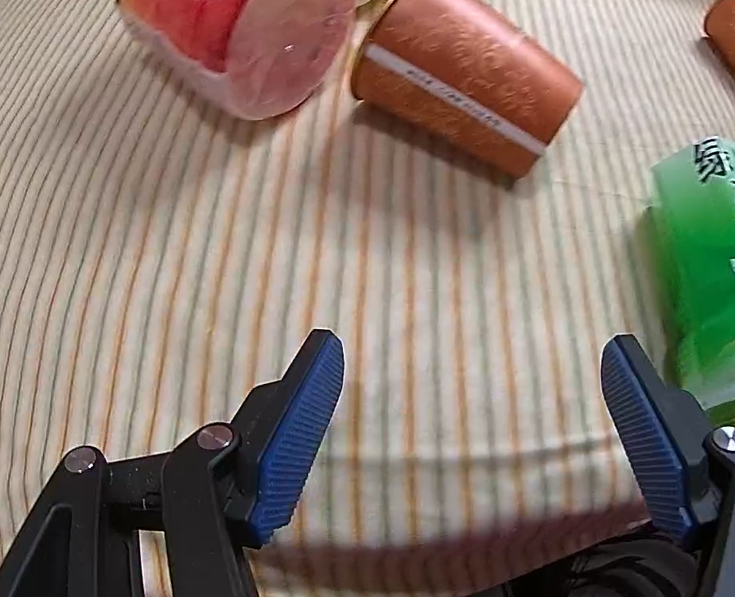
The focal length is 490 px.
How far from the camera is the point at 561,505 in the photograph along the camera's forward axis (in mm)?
157

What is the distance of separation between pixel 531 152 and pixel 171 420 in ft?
0.551

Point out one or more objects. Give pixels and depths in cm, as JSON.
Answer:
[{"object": "soft striped cloth", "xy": [149, 231], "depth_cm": 18.7}]

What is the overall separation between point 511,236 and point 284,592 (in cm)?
17.0

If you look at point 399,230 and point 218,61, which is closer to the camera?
point 218,61

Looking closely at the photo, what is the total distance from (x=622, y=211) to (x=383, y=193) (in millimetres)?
114

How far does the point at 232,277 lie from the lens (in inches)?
7.22

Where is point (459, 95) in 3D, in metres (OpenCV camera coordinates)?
(0.033, -0.076, 0.171)

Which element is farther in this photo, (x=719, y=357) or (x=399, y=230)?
(x=399, y=230)

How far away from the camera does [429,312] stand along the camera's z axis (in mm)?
183

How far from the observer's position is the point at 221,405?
0.543 ft

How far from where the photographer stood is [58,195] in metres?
0.190

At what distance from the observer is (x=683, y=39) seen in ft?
0.893

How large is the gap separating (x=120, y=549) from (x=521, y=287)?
0.167 meters

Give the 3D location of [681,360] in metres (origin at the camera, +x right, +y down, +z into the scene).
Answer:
(0.118, 0.028, 0.160)

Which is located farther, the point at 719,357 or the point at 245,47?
the point at 245,47

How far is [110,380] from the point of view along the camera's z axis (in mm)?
165

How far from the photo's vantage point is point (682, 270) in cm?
16.3
